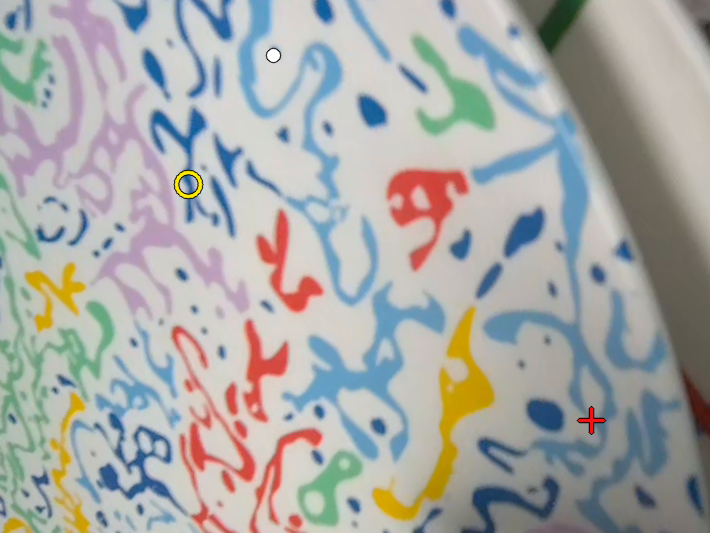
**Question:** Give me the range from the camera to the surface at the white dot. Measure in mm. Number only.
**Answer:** 86

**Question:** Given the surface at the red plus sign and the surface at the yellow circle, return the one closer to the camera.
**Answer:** surface at the red plus sign

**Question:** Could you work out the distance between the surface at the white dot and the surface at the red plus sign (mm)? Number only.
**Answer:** 54

